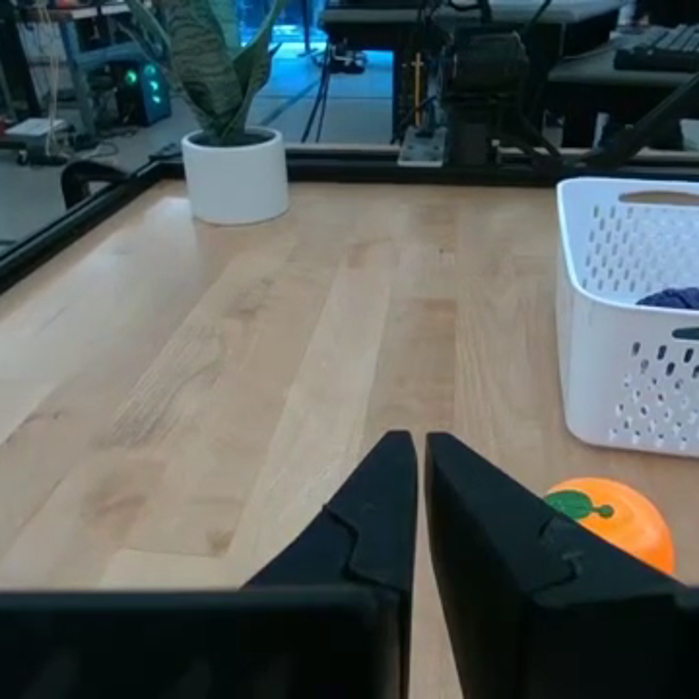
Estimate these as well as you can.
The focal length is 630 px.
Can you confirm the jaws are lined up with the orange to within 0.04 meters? no
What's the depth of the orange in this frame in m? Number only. 0.228
